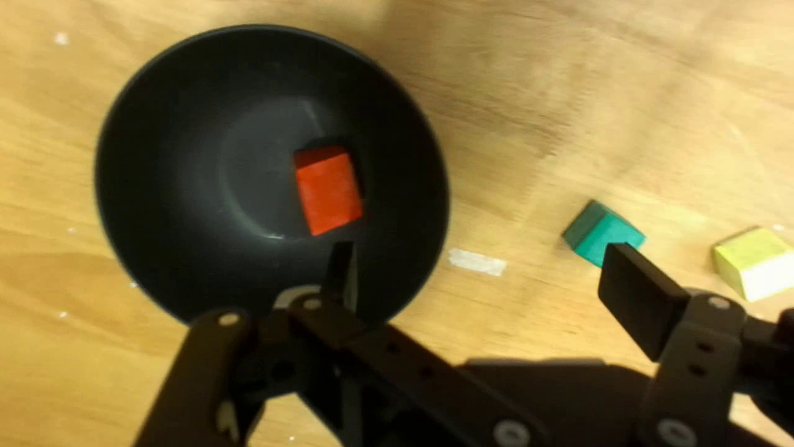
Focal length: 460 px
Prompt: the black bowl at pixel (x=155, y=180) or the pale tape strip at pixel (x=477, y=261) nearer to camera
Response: The black bowl is closest.

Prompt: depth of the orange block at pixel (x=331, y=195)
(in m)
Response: 0.264 m.

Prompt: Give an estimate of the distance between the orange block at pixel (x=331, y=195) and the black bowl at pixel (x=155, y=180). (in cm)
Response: ~9.8 cm

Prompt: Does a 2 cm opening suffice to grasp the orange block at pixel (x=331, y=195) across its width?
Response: no

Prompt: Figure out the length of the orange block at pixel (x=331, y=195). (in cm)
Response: Maybe 4.8 cm.

